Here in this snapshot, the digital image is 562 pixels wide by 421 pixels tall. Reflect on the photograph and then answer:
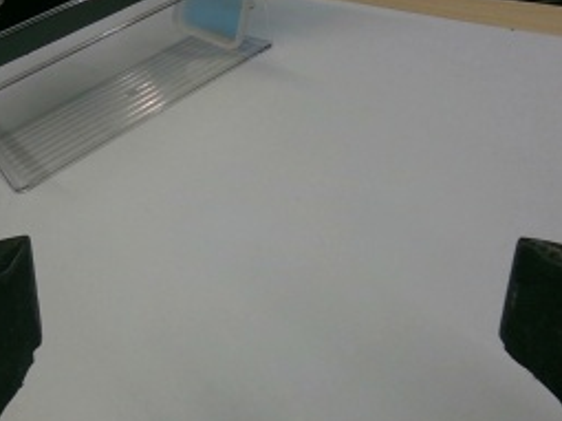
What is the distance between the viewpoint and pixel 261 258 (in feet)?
0.798

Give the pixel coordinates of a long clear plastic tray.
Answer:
[91,80]

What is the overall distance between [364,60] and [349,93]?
0.049m

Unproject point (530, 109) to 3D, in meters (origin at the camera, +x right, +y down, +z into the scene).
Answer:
(0.147, -0.060, 0.305)

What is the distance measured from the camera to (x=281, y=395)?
0.622ft

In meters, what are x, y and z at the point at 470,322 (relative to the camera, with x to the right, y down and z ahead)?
(0.077, 0.046, 0.204)

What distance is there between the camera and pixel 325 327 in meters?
0.211

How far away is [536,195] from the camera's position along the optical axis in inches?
9.91

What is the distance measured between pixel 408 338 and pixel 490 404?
0.037m

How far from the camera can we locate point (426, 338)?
7.93 inches

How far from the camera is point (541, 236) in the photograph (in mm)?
232

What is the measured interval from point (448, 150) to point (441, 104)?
0.049 metres

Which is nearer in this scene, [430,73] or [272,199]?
[272,199]

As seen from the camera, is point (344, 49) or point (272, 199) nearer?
point (272, 199)

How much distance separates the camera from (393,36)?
403 millimetres

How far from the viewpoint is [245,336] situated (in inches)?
8.30

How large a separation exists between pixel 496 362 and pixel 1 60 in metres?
0.363

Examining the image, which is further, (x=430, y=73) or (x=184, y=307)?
(x=430, y=73)
